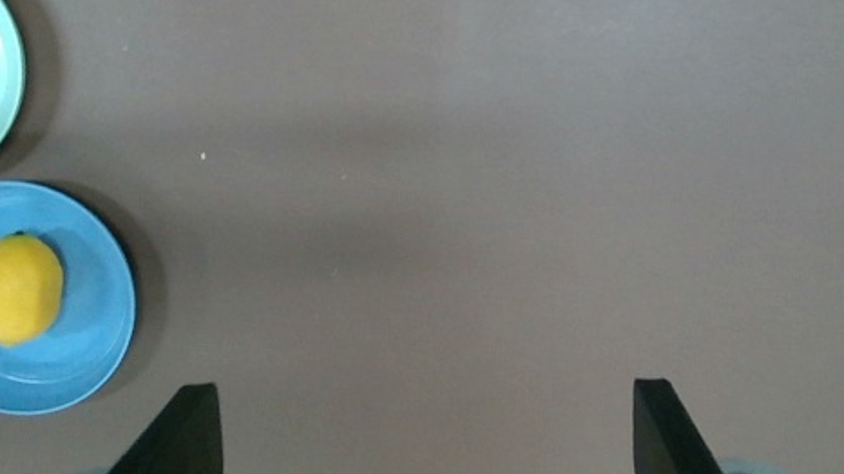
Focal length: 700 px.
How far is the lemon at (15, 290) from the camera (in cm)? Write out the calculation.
Actual span ~ 8.8 cm
Endpoints: (9, 346), (21, 235)
Span in the image = sqrt((21 - 9)**2 + (346 - 235)**2) = 112 px
Depth = focal length * actual span / span in the image = 700 * 8.8 / 112 = 55.0 cm
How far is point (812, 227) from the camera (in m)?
0.565
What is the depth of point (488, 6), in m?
0.555
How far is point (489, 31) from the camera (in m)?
0.557
